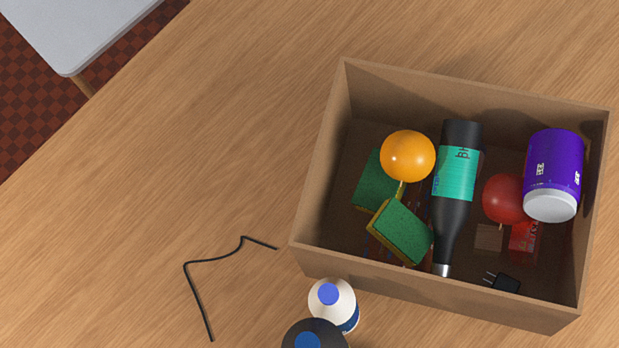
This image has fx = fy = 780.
### Compare the spot at pixel [46, 217] with the jar at [553, 175]: which one is closer to the camera? Answer in a sentence.
Between the spot at pixel [46, 217] and the jar at [553, 175], the one more in the foreground is the jar at [553, 175].

### what depth is the sponge at [401, 231] at
A rough figure will do. Answer in a sentence.
The distance from the camera to the sponge at [401, 231] is 1.2 m.

### What is the Euclidean distance between the jar at [553, 175] and the sponge at [401, 231]? A rough figure will do. Answer in a sentence.
The distance of the jar at [553, 175] from the sponge at [401, 231] is about 0.2 m.

